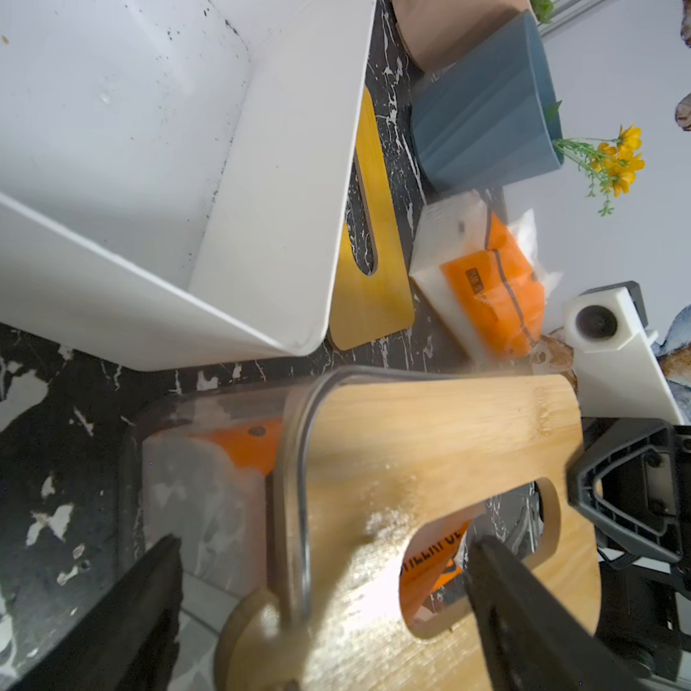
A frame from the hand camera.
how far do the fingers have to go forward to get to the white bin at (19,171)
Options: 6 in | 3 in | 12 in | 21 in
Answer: 3 in
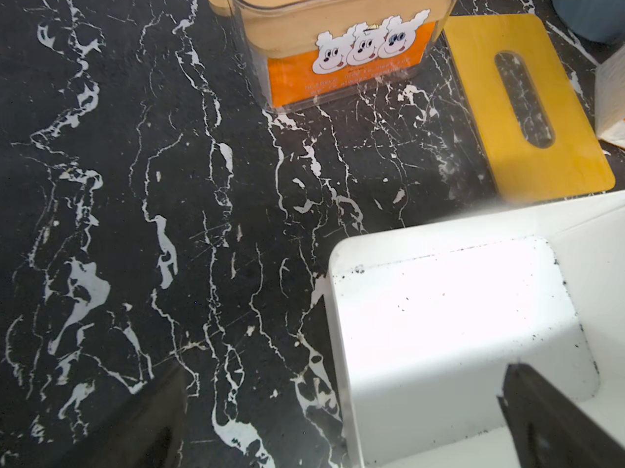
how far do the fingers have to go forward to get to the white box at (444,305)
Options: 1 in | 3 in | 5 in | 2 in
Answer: 5 in
